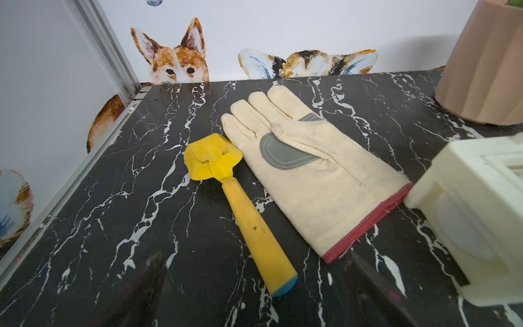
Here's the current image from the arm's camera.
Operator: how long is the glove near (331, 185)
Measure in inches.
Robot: 9.5 inches.
